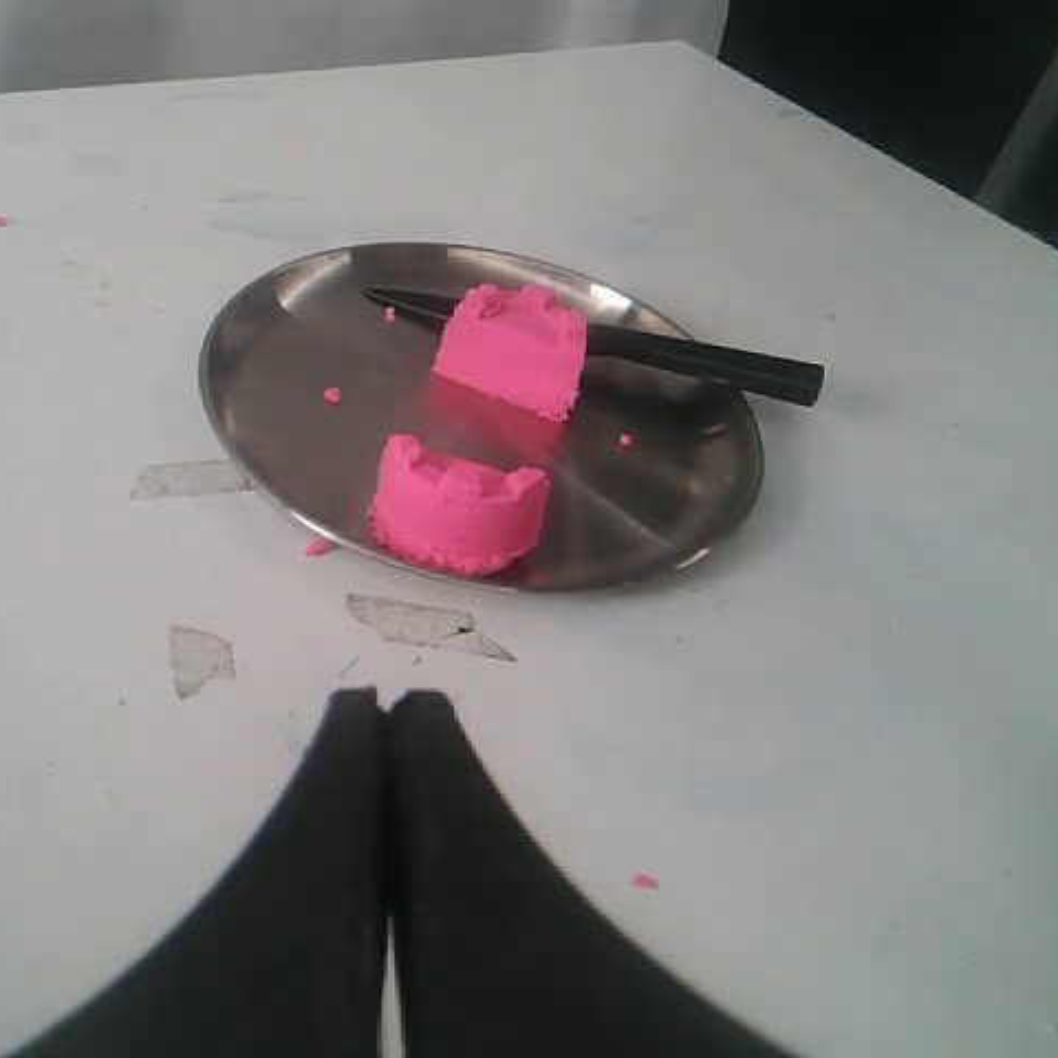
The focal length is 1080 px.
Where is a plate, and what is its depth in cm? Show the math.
Position in the image: (653, 463)
Edge pixels: (200, 376), (761, 456)
Span in the image = √((761 − 200)² + (456 − 376)²) = 567 px
Actual span ≈ 25.5 cm
Depth = focal length × actual span / span in the image = 1080 × 25.5 / 567 = 48.6 cm
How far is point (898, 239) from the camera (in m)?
0.729
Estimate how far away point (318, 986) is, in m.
0.066
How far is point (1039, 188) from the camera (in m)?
1.874
